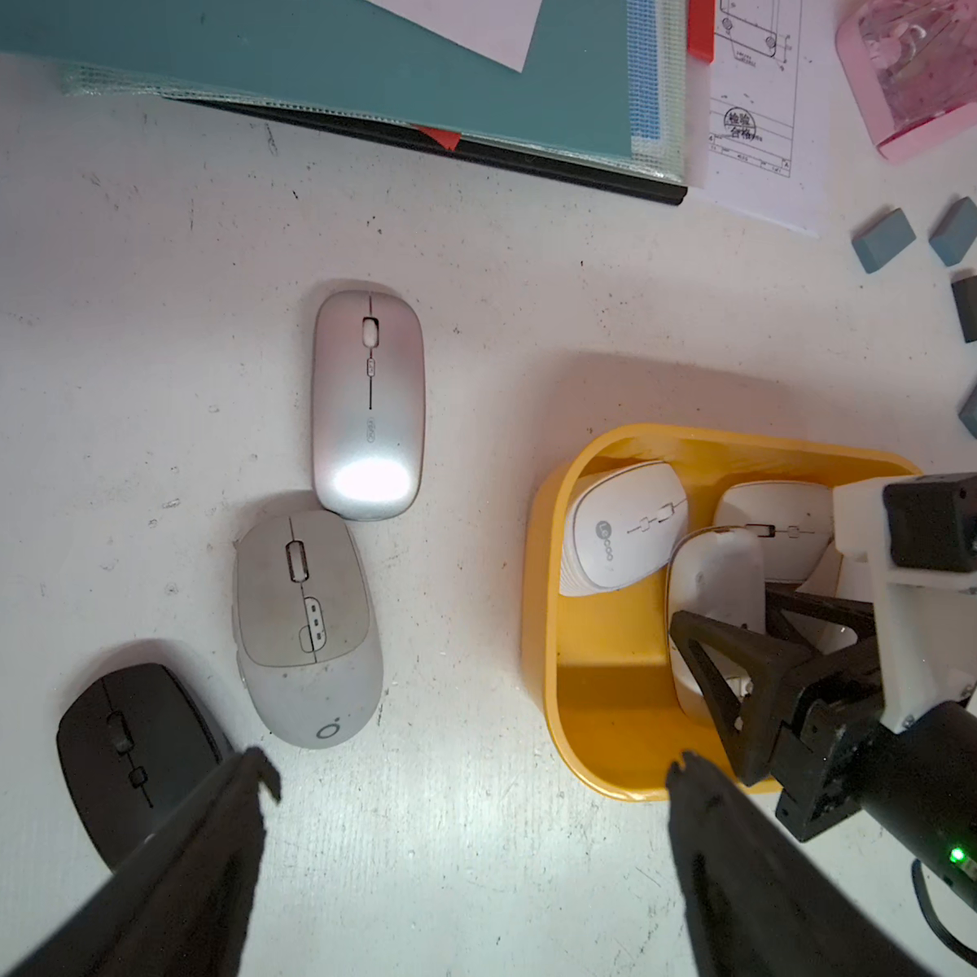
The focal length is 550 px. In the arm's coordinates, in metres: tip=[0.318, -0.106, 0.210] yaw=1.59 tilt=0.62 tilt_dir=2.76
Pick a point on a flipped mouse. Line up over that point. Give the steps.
Flipped mouse: pixel (368, 351)
Spot straight below the gripper: (370, 631)
Error right in the picture ≈ -0.002 m
Error up in the picture ≈ 0.128 m
Picture right, in the arm's axes = (cos(yaw), sin(yaw)) = (cos(1.59), sin(1.59)) = (-0.019, 1.000)
Picture up, in the arm's axes = (-sin(yaw), cos(yaw)) = (-1.000, -0.019)
Move = error right × picture right + error up × picture up = -0.002 × (-0.019, 1.000) + 0.128 × (-1.000, -0.019) = (-0.128, -0.004) m
Target = tip + move = (0.318, -0.106) + (-0.128, -0.004) = (0.190, -0.110) m
Length of the move = √((-0.128)² + (-0.004)²) = 0.128 m
Lined up to begin with (within 0.02 m)? 0.128 ≥ 0.02, so no
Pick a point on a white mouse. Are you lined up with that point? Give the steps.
White mouse: pixel (308, 649)
Spot straight below the gripper: (370, 631)
Error right in the picture ≈ -0.028 m
Error up in the picture ≈ -0.004 m
Picture right, in the arm's axes = (cos(yaw), sin(yaw)) = (cos(1.59), sin(1.59)) = (-0.019, 1.000)
Picture up, in the arm's axes = (-sin(yaw), cos(yaw)) = (-1.000, -0.019)
Move = error right × picture right + error up × picture up = -0.028 × (-0.019, 1.000) + (-0.004) × (-1.000, -0.019) = (0.005, -0.028) m
Target = tip + move = (0.318, -0.106) + (0.005, -0.028) = (0.323, -0.134) m
Length of the move = √(0.005² + (-0.028)²) = 0.028 m
Lined up (within 0.02 m)? 0.028 ≥ 0.02, so no
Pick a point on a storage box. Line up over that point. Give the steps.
Storage box: pixel (596, 646)
Spot straight below the gripper: (370, 631)
Error right in the picture ≈ 0.133 m
Error up in the picture ≈ -0.018 m
Picture right, in the arm's axes = (cos(yaw), sin(yaw)) = (cos(1.59), sin(1.59)) = (-0.019, 1.000)
Picture up, in the arm's axes = (-sin(yaw), cos(yaw)) = (-1.000, -0.019)
Move = error right × picture right + error up × picture up = 0.133 × (-0.019, 1.000) + (-0.018) × (-1.000, -0.019) = (0.015, 0.133) m
Target = tip + move = (0.318, -0.106) + (0.015, 0.133) = (0.333, 0.027) m
Length of the move = √(0.015² + 0.133²) = 0.134 m
Lined up to begin with (within 0.02 m)? 0.134 ≥ 0.02, so no
